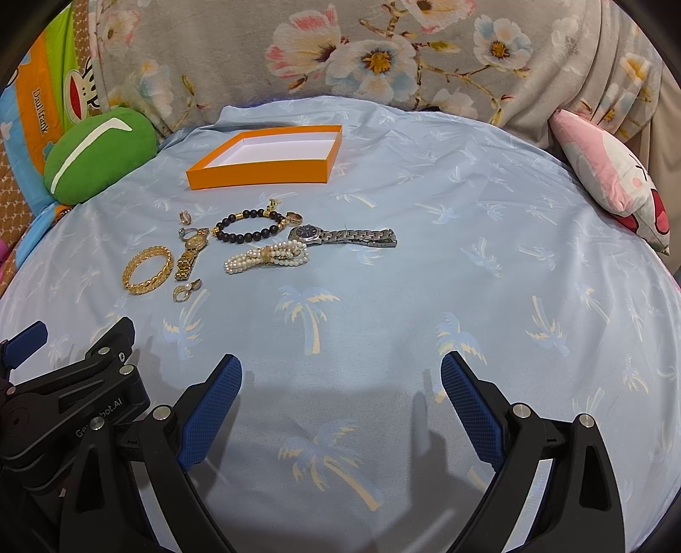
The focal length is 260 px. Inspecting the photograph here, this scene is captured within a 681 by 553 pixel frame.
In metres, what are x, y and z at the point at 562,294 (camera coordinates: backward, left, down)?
(-0.178, -0.200, 0.008)

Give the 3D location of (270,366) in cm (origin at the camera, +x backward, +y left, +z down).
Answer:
(-14.2, 4.1, 4.6)

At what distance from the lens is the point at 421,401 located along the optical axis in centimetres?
12.7

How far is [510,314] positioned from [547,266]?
100mm

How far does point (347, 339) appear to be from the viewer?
0.156 m

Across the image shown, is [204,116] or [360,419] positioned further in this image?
[204,116]

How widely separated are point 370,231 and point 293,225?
73 mm

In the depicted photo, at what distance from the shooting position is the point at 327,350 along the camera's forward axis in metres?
0.150

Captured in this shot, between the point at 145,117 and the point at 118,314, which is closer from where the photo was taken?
the point at 118,314

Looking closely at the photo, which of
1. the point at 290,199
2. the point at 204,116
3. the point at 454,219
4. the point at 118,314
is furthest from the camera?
the point at 204,116

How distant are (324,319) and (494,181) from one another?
14.42 inches

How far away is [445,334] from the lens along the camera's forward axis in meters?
0.156

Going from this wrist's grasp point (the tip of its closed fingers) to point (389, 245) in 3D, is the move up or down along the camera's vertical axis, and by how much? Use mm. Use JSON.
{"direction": "up", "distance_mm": 71}

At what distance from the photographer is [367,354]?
0.148 m

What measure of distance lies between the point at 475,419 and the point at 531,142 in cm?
76.9

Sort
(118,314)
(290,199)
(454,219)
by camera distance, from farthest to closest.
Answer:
1. (290,199)
2. (454,219)
3. (118,314)

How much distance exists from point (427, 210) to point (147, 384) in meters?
0.293

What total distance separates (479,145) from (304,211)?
16.79 inches

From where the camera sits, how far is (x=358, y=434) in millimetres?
116

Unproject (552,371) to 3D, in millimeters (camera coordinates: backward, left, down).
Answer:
(-131, -144, 58)

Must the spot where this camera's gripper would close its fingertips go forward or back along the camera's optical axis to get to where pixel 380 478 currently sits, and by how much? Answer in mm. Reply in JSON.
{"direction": "back", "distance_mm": 30}

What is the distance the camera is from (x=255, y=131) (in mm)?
433

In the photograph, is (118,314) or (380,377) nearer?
(380,377)

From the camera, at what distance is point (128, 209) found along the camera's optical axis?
302 millimetres

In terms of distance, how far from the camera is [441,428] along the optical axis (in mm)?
115

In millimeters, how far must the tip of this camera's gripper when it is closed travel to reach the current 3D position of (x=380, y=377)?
26

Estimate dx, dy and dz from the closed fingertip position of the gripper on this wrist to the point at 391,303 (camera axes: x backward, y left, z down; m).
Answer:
(-0.046, -0.032, -0.025)
